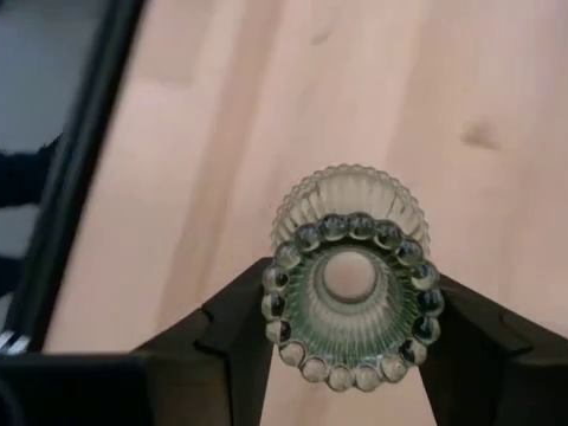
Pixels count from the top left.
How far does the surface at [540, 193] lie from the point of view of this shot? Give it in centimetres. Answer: 23.5 centimetres.
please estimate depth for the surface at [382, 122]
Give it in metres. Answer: 0.249 metres.
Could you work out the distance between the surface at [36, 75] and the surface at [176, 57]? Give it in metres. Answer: 0.103 metres.
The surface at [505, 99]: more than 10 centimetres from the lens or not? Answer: Yes.
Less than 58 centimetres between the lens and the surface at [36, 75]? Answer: Yes.
